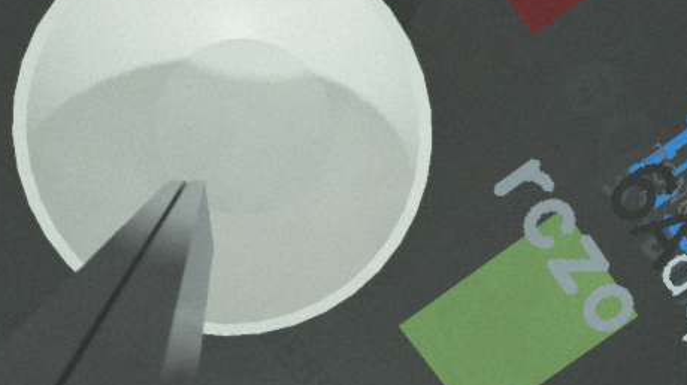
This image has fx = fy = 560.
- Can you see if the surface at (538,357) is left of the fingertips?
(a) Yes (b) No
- b
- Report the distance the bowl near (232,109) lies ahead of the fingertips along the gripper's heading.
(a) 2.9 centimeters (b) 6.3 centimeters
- b
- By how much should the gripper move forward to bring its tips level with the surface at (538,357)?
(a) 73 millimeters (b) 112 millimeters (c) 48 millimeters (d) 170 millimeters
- c
